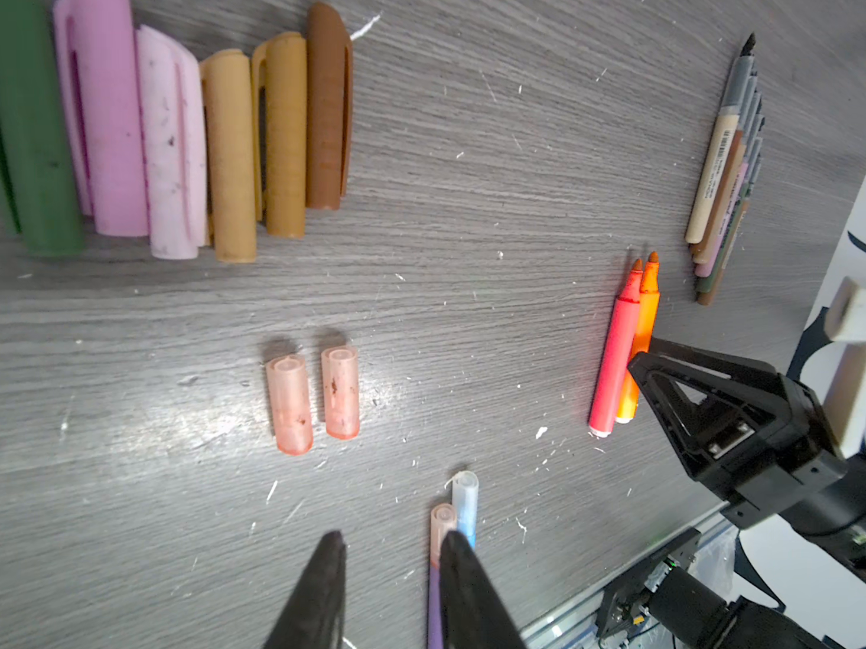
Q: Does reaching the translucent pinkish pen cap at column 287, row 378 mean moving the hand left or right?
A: left
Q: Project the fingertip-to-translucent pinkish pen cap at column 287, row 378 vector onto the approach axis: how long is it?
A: 65 mm
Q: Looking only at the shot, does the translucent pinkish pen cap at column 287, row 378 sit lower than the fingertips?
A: no
